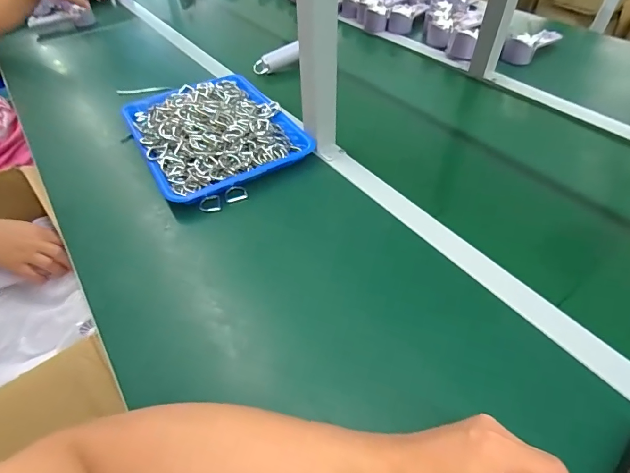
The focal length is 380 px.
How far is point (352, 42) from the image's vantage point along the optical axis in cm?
110.7

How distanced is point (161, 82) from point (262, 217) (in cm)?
178.0

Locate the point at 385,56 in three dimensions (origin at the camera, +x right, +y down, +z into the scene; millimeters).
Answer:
(191, -491, 1030)

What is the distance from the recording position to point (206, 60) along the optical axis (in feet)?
3.490

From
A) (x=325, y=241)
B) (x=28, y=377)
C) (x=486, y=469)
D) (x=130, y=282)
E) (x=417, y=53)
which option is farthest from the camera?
(x=417, y=53)

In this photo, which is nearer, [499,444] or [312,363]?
[499,444]

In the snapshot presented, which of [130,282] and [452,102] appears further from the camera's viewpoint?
[452,102]

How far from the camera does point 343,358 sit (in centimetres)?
57.6

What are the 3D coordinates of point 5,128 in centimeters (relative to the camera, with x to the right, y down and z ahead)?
(-68.6, -23.9, 82.2)

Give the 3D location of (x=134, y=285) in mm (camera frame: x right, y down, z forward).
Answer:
(-254, 69, 522)

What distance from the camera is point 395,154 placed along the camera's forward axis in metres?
0.832

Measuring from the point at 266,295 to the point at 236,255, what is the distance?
81 mm

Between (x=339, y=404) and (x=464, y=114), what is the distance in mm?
733

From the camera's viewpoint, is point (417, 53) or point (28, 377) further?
point (417, 53)

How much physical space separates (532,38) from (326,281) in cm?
73.9

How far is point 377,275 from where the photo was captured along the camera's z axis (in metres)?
0.567

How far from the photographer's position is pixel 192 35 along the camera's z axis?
2.343 m

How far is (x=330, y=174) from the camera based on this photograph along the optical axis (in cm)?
60.4

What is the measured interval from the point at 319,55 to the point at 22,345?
0.609m

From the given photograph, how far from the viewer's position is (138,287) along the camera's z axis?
0.526 m

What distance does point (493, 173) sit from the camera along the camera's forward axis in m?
0.736

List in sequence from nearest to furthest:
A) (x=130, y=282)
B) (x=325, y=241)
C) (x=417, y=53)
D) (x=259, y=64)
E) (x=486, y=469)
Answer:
(x=486, y=469)
(x=130, y=282)
(x=325, y=241)
(x=259, y=64)
(x=417, y=53)

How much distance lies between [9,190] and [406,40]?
3.124 ft
